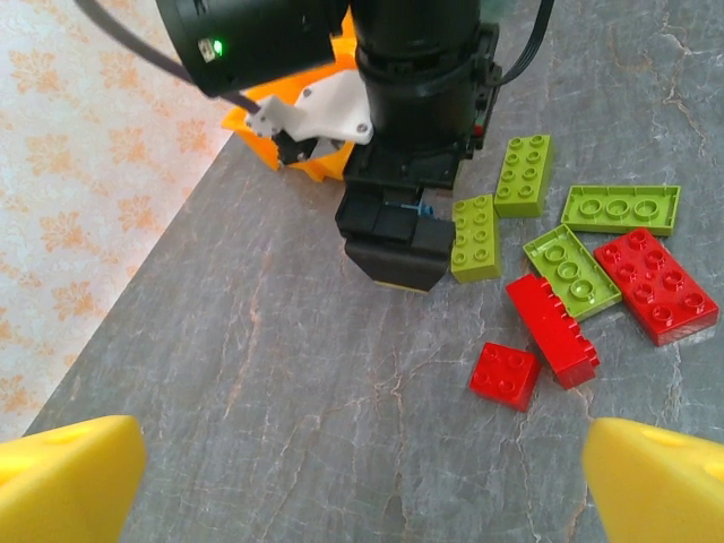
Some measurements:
Is less or more of the red brick at <552, 328> found on the photo's right half than on its left half? -> more
Splitting the image down the middle and listing items per half, on which half's list, right or left, does the red brick at <552, 328> appear? -> right
With x growing to the right, is centre_x minus the red square's x less than zero? -> yes
